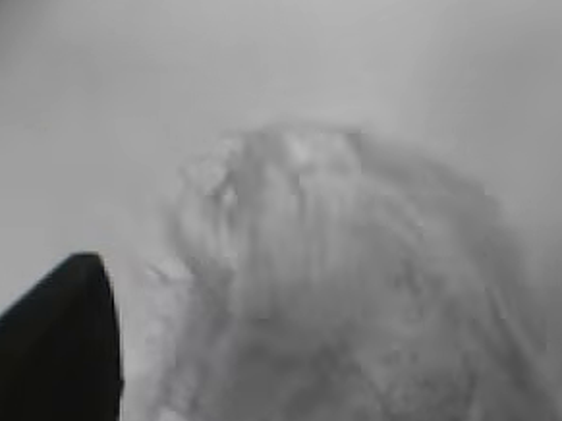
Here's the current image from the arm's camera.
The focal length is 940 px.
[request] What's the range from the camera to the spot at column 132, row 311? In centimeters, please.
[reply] Close to 19 cm.
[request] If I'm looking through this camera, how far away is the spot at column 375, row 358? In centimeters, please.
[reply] It's 18 cm away.
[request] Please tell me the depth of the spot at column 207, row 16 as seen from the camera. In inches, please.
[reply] Looks like 7 in.
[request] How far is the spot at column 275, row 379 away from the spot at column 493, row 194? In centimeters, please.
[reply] Just about 6 cm.
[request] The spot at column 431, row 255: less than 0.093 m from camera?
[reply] Nope
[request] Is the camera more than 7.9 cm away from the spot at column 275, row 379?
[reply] Yep
